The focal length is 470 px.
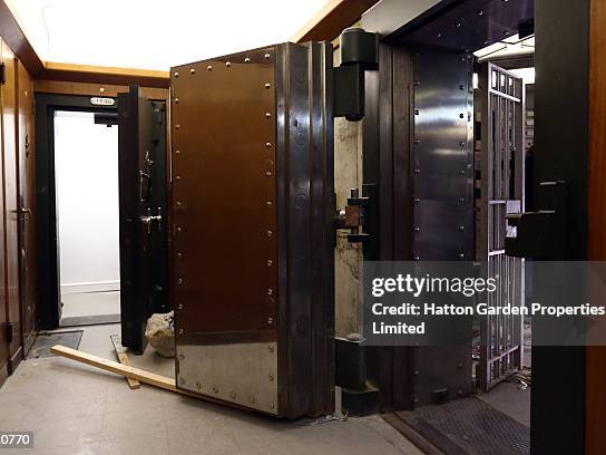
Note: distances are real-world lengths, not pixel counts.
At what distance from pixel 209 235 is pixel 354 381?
94 cm

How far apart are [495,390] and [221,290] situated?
5.22 ft

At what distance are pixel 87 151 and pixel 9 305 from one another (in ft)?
10.8

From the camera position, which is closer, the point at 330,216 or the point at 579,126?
the point at 579,126

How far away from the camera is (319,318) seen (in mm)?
2030

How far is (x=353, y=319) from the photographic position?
2591 mm

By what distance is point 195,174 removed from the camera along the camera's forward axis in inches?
86.7

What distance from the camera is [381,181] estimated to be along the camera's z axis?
210cm

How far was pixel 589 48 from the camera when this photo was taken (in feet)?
3.67

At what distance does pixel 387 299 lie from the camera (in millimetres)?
2196

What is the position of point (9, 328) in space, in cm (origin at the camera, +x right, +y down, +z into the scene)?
(-169, 58, 269)

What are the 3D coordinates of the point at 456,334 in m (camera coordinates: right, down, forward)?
(0.76, 0.53, 2.36)

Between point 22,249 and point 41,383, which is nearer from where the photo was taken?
point 41,383

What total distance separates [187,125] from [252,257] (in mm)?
703

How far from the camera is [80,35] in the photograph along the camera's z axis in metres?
3.63

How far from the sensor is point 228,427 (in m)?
2.06

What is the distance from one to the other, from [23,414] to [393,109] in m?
2.22

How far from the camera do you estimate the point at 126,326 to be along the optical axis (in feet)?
10.5

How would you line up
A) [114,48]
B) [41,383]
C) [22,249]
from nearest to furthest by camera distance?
[41,383], [22,249], [114,48]

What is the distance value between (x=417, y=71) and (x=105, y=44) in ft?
8.81

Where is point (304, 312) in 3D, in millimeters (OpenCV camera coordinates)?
(7, 364, 2016)

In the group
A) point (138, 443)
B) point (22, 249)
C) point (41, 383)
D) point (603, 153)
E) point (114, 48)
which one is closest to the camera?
point (603, 153)

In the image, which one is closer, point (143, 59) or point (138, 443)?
point (138, 443)
